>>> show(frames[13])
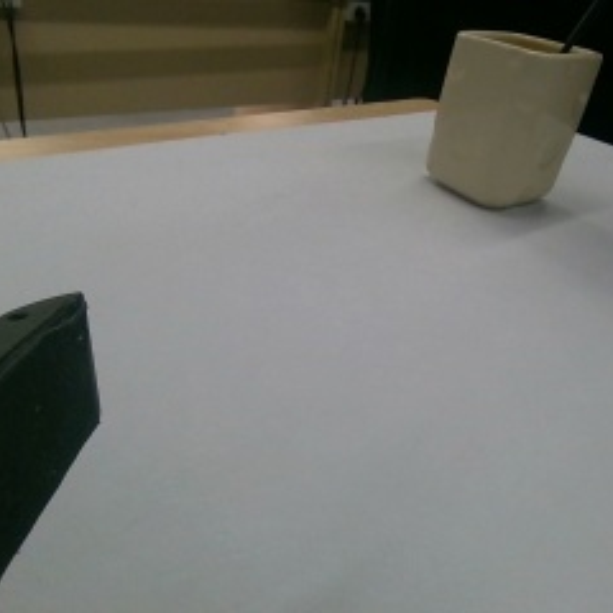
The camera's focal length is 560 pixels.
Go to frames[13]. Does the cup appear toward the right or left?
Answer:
right
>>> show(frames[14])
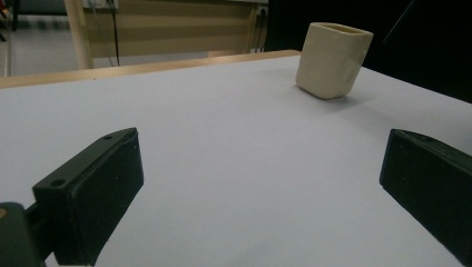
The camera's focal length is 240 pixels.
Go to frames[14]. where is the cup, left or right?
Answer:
right
